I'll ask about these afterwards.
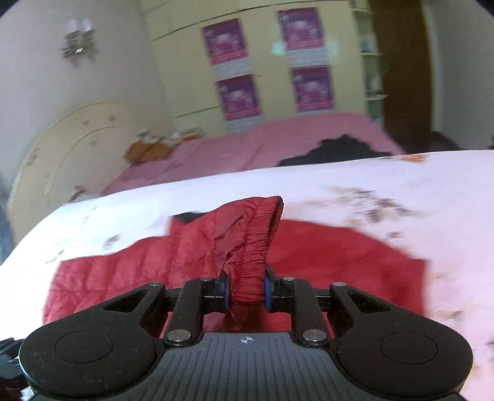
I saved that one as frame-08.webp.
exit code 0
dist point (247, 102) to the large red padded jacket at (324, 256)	2151 mm
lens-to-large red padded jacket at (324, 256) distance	276 mm
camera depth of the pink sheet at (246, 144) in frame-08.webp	1452 mm
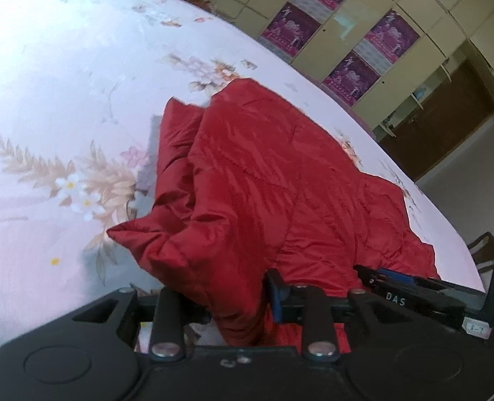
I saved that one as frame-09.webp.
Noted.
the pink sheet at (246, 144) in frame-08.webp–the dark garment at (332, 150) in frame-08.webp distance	668 mm
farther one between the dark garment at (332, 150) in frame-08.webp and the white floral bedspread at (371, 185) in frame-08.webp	The dark garment
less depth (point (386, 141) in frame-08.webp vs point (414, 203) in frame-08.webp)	Point (414, 203) in frame-08.webp
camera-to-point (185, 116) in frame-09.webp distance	220 mm
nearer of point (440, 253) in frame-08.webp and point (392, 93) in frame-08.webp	Point (440, 253) in frame-08.webp
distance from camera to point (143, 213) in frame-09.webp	166 mm
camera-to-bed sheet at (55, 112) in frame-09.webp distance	165 mm
